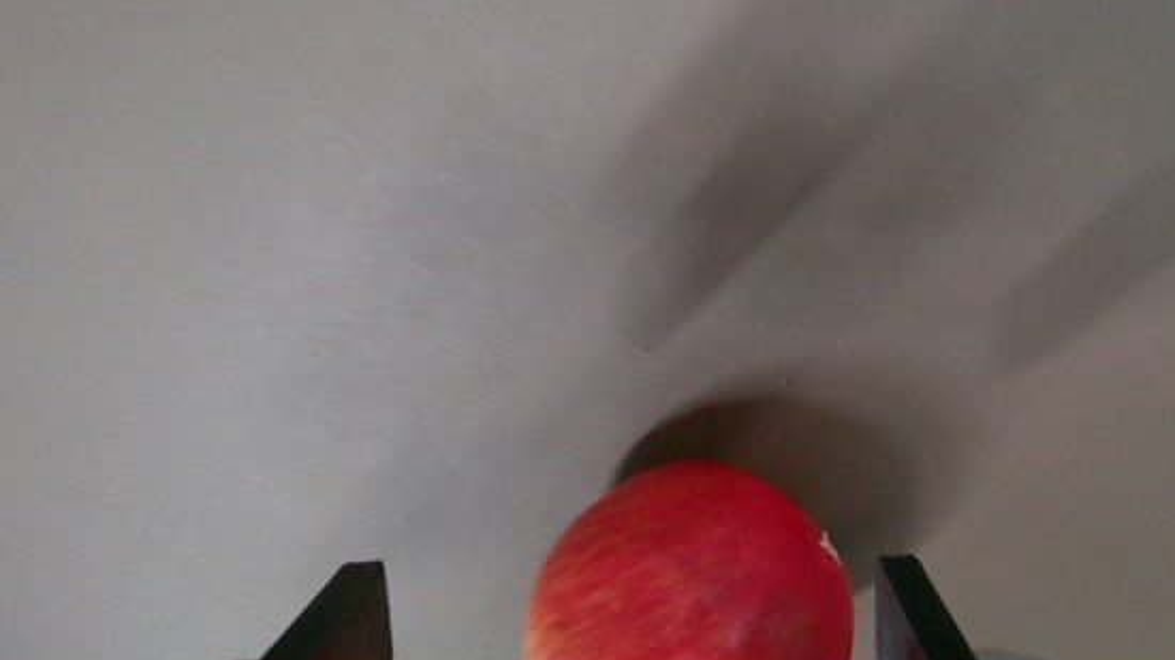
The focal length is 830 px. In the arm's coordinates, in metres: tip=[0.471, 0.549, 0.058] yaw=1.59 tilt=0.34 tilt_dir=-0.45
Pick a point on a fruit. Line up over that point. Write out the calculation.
Fruit: pixel (688, 624)
Spot straight below the gripper: (639, 558)
Offset right in the image ≈ 0.012 m
Offset up in the image ≈ -0.007 m
Image right, in the arm's axes = (cos(yaw), sin(yaw)) = (cos(1.59), sin(1.59)) = (-0.019, 1.000)
Image up, in the arm's axes = (-sin(yaw), cos(yaw)) = (-1.000, -0.019)
Move = offset right · image right + offset up · image up = 0.012 · (-0.019, 1.000) + (-0.007) · (-1.000, -0.019) = (0.007, 0.012) m
Goal = tip + move = (0.471, 0.549) + (0.007, 0.012) = (0.478, 0.561) m
Length of the move = √(0.007² + 0.012²) = 0.014 m
Lined up already (within 0.02 m)? 0.014 < 0.02, so yes
